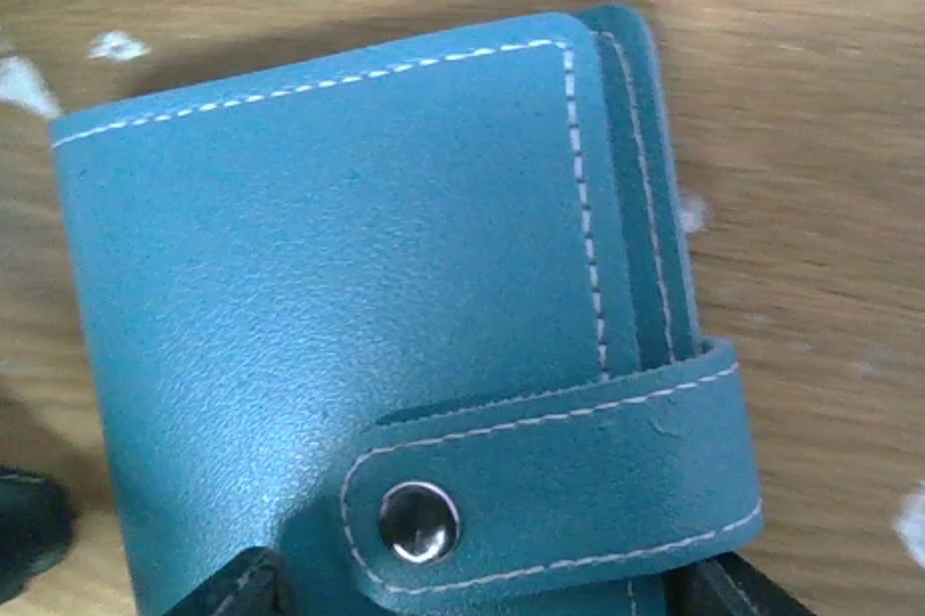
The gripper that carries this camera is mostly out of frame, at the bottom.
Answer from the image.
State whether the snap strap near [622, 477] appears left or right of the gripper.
right
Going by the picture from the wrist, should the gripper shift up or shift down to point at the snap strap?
up
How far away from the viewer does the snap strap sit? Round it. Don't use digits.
eight centimetres
